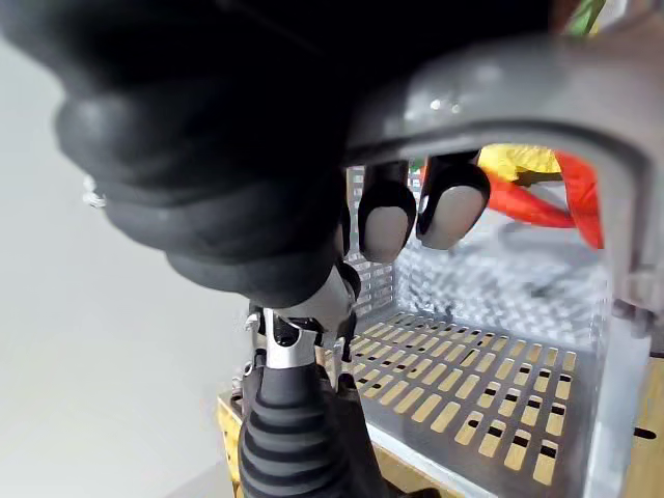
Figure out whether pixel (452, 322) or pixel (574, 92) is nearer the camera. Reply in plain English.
Pixel (574, 92) sits closer.
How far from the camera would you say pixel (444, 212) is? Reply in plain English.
About 10.3 cm from the camera.
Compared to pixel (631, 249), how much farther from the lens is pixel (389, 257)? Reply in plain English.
4.2 cm behind.
